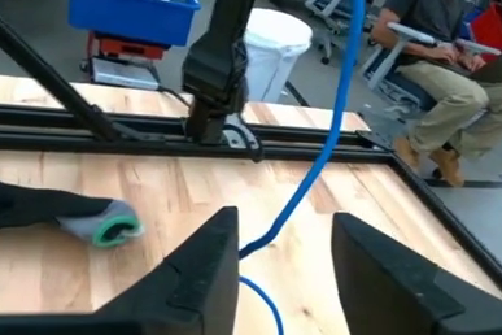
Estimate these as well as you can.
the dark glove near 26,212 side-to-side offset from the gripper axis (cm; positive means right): -22.9
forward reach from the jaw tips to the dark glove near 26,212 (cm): 26.8
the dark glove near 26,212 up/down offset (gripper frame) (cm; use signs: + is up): -14.1
